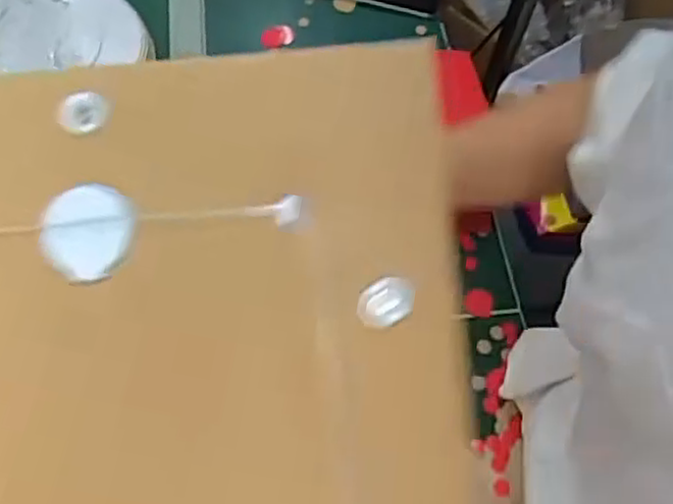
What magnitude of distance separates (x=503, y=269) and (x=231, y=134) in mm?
506

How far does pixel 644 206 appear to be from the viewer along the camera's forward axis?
29.8cm

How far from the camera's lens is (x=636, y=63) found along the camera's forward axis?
37.6cm

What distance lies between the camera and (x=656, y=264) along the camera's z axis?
29.2cm

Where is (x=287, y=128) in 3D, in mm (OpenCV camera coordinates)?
(-17, -43, 246)

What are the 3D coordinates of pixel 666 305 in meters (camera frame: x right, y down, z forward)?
(0.129, 0.020, 0.287)

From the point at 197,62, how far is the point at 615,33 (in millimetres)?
740

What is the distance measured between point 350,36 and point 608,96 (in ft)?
1.85

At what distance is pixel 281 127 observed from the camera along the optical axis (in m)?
0.24

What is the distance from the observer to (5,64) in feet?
2.57

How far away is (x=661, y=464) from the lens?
30.4 cm

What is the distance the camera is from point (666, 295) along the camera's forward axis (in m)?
0.29

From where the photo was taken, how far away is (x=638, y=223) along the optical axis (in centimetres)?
30.3

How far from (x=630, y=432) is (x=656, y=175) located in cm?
11.3

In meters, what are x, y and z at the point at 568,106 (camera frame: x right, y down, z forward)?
(0.136, -0.086, 0.416)

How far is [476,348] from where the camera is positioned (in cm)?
70.8

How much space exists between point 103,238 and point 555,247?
733 millimetres
